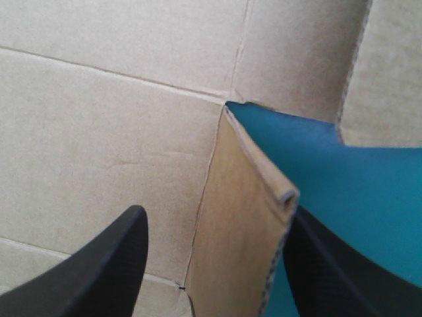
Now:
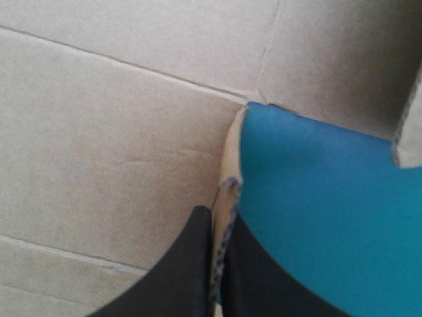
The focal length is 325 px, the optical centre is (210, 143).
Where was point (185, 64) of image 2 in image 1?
[165, 69]
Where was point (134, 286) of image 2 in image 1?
on the gripper
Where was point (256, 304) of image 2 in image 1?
on the gripper
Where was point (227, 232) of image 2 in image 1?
on the gripper
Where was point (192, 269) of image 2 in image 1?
on the gripper
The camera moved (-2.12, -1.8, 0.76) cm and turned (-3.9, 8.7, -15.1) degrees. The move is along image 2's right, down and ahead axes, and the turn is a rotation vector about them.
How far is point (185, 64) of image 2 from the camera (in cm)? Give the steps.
In image 1: (165, 69)
Lens distortion: small
Corrected for the turn = (165, 69) rotated by (3.9, -8.7, 15.1) degrees = (138, 27)
Parallax in x = 138 - 185 = -47 px
Pixels from centre = 138 - 210 = -72 px
Depth = (focal length · move right - pixels from centre · move ahead) / parallax = (325 · (-2.12) - (-72) · 0.76) / (-47) = (-689 - (-54.72)) / (-47) = -634.28 / (-47) = 13.5 cm
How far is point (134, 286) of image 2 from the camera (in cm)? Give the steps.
In image 1: it moves with the camera, so can't triangulate
Estimated depth ≈ 7.1 cm
